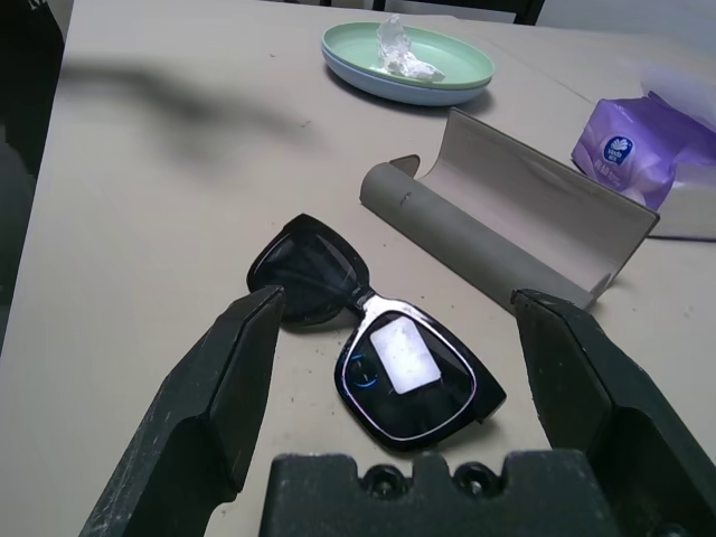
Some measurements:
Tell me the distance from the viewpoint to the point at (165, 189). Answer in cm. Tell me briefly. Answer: Measured from the camera, the point at (165, 189) is 26.1 centimetres away.
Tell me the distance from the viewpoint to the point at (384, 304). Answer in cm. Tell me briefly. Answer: Measured from the camera, the point at (384, 304) is 20.0 centimetres away.
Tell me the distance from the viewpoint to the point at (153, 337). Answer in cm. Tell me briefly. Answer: Measured from the camera, the point at (153, 337) is 18.3 centimetres away.
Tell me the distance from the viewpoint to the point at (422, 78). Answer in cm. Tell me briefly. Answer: Measured from the camera, the point at (422, 78) is 40.2 centimetres away.
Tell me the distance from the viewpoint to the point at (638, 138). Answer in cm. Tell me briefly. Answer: Measured from the camera, the point at (638, 138) is 33.1 centimetres away.
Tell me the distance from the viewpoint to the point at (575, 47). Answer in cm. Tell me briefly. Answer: Measured from the camera, the point at (575, 47) is 78.0 centimetres away.
